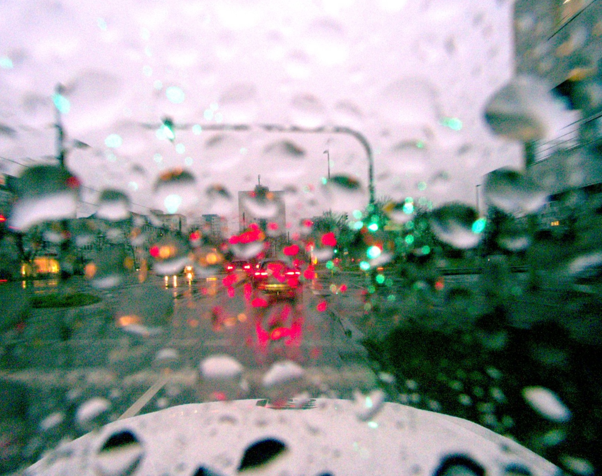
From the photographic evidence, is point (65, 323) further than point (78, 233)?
No

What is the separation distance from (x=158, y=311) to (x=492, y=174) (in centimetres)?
4406

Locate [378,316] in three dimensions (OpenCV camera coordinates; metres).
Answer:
(2.06, 2.12, 9.97)

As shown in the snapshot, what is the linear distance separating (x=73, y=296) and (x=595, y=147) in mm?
19078

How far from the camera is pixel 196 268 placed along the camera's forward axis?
43174 mm

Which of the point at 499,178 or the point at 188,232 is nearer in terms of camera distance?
the point at 499,178

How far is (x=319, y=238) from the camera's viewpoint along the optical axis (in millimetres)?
48791

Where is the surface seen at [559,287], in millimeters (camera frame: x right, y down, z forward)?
(8863, 1746, 13204)

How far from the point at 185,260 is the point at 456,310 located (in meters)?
37.9

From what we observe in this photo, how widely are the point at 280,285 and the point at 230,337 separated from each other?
5630 millimetres

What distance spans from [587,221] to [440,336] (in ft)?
30.7

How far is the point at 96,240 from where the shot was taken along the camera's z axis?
72825 mm

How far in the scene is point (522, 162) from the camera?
14875 millimetres

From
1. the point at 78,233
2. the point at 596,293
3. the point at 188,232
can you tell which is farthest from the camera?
the point at 78,233

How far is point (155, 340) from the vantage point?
274 inches

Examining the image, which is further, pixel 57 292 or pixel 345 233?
pixel 57 292

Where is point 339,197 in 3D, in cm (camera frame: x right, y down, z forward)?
(108, -115, 1102)

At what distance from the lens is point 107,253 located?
7557 cm

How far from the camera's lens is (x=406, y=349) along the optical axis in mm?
5472

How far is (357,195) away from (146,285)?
130ft

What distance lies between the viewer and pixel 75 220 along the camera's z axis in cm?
7027

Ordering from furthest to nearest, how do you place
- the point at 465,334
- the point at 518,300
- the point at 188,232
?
the point at 188,232 > the point at 518,300 > the point at 465,334

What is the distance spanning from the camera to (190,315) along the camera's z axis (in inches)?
405
